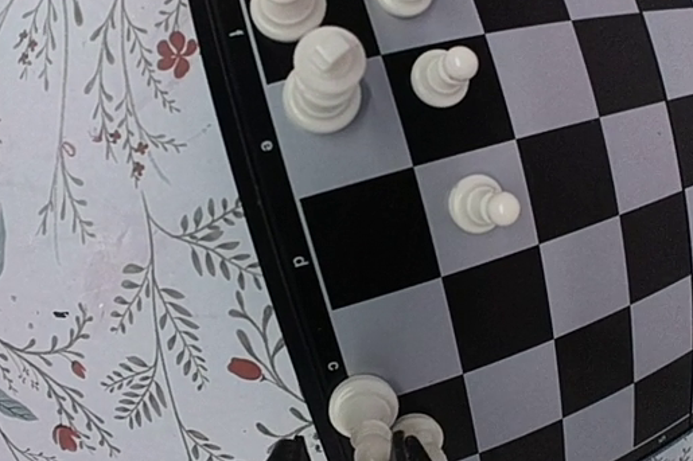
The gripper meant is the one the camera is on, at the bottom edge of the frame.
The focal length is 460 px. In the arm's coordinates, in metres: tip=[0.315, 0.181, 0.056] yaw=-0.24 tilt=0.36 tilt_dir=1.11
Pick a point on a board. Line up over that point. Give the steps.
Board: pixel (567, 339)
Where the gripper would land: (336, 404)
Gap right in the picture ~ 0.074 m
Gap up in the picture ~ 0.010 m
Picture right, in the arm's axes = (cos(yaw), sin(yaw)) = (cos(-0.24), sin(-0.24)) = (0.971, -0.238)
Picture up, in the arm's axes = (-sin(yaw), cos(yaw)) = (0.238, 0.971)
Move = gap right * picture right + gap up * picture up = 0.074 * (0.971, -0.238) + 0.010 * (0.238, 0.971) = (0.074, -0.008) m
Target = tip + move = (0.315, 0.181) + (0.074, -0.008) = (0.389, 0.173) m
Length of the move = sqrt(0.074**2 + (-0.008)**2) = 0.074 m
Lined up already (within 0.02 m)? 0.074 >= 0.02, so no
